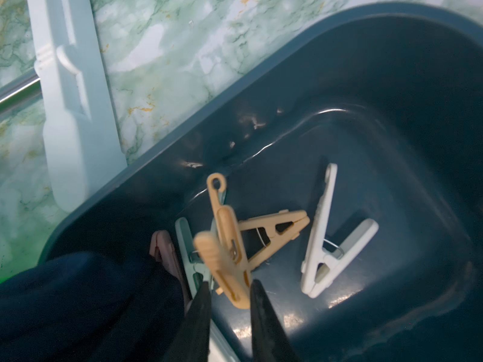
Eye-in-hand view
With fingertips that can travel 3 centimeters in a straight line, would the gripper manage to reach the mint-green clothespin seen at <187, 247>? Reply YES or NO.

NO

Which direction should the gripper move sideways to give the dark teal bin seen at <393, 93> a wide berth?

left

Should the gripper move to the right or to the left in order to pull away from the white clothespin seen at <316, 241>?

left

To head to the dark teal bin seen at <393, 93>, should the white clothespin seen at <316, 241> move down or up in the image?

up

